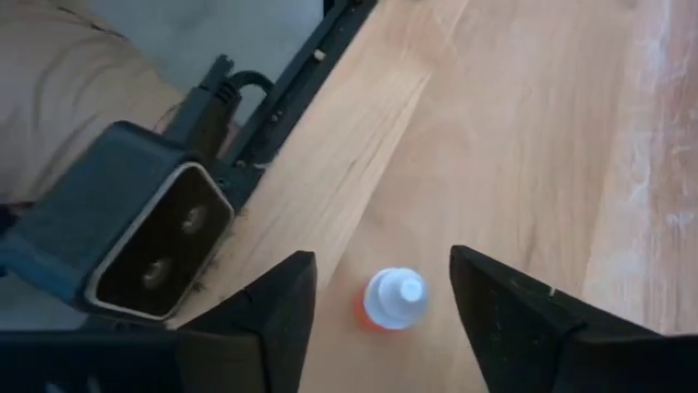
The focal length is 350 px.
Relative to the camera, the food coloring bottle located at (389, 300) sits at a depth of 0.09 m.
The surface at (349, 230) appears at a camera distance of 0.14 m.
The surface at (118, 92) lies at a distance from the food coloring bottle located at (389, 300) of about 0.43 m.
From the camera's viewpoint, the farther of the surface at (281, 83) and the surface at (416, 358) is the surface at (281, 83).
